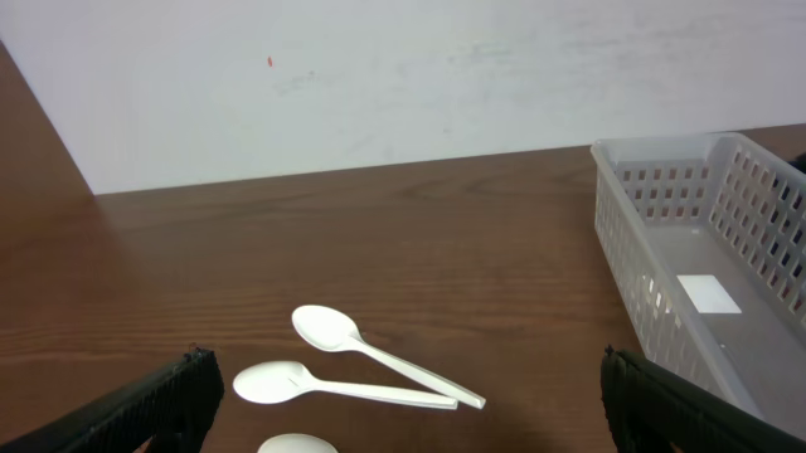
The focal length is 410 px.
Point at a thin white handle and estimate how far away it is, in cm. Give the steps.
Position in the image: (407, 369)
Endpoints: (350, 344), (484, 404)
Size in the image = √((484 − 350)² + (404 − 344)²) = 147 px
True size ≈ 11.0 cm
Depth = focal length × true size / size in the image = 410 × 11.0 / 147 = 30.7 cm
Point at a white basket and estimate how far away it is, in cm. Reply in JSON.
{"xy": [700, 203], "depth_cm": 38.2}
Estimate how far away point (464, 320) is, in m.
0.334
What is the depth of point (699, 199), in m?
0.381
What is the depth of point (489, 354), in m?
0.302
